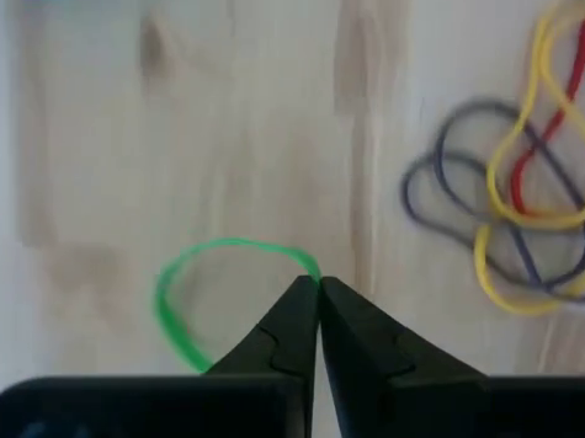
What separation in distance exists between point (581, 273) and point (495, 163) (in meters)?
0.048

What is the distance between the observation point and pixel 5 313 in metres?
0.138

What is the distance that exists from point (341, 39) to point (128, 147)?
79 mm

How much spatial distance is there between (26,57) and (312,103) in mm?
97

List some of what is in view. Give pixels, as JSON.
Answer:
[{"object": "green rubber band", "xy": [180, 276]}]

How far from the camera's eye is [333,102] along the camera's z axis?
0.131 meters

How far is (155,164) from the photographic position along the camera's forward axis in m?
0.133

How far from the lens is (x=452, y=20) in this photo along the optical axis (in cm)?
12.9

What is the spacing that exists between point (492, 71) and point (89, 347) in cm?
16.6

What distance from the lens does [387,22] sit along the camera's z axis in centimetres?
12.9

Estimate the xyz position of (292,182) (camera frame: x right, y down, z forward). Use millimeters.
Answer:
(0, -12, 134)

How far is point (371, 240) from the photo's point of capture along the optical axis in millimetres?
135

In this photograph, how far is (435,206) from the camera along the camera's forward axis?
13.3 cm

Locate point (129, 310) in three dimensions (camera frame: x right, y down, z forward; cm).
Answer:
(-5.7, 3.2, 13.8)

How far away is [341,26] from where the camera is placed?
0.129 meters
